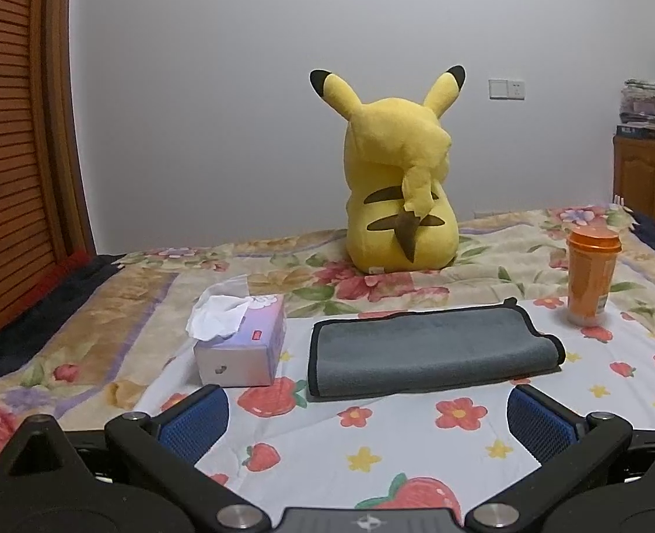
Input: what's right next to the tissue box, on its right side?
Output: the folded grey cloth with black edging is right next to the tissue box.
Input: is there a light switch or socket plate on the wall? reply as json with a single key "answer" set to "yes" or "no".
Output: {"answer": "yes"}
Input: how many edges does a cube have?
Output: a cube has twelve edges.
Input: Estimate how far from the lens the point near <312, 361> is. A rough figure will do.
Output: 506 mm.
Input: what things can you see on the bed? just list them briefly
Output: pikachu plush, tissue box, folded grey cloth, orange cup, strawberry-print sheet
